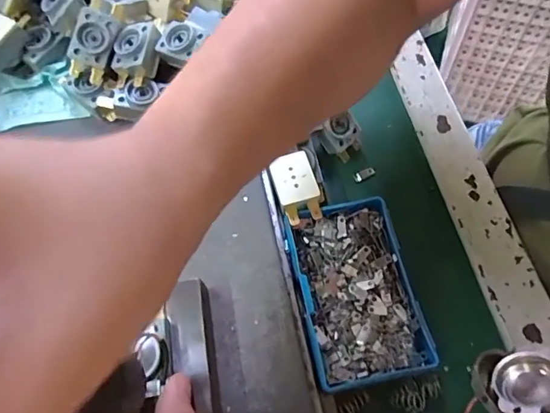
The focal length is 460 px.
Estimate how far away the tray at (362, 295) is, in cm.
30.3
